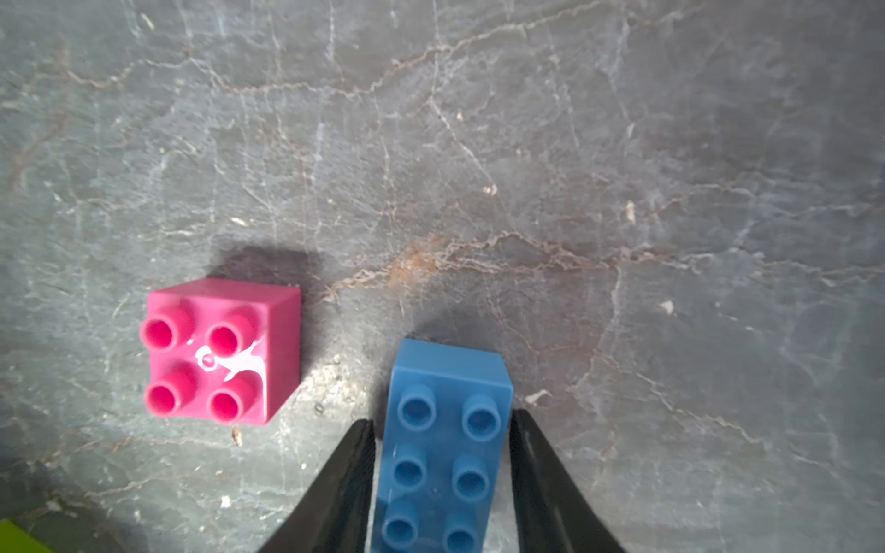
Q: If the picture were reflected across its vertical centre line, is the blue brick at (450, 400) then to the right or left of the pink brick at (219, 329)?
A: left
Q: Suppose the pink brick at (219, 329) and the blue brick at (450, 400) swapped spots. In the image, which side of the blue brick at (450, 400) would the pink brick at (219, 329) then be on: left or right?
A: right
